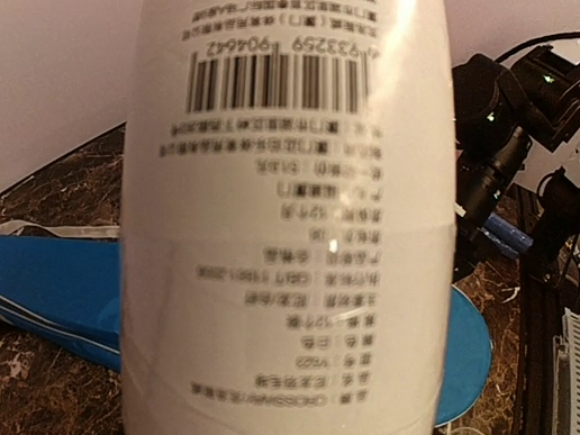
I'm wondering how far the point at (110, 24) is from the point at (159, 346). Report lengths in cm.
Answer:
65.9 cm
Estimate depth: the point at (520, 261). Report lengths in cm.
Answer:
54.3 cm
Tell me: the point at (81, 57) or the point at (159, 346), which is nearer the camera?
Answer:
the point at (159, 346)
Next, the distance between the point at (520, 261) and the point at (5, 274). Report lengths in cm.
Answer:
69.3 cm
What's the distance from my viewpoint to the point at (110, 24) (cm)?
Answer:
53.8 cm
How distant is the point at (108, 16) from the point at (81, 57) (cm)?
Answer:
8.5 cm
